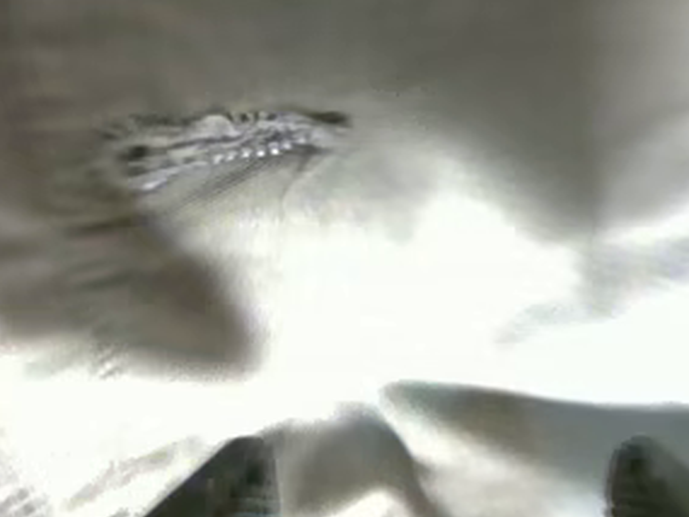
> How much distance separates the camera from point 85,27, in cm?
10.6 centimetres
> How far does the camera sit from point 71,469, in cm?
15.3 centimetres
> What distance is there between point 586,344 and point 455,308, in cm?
2.9 centimetres
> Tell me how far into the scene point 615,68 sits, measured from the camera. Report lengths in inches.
4.6 inches
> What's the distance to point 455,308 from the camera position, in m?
0.141 metres
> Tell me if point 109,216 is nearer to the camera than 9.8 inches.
Yes
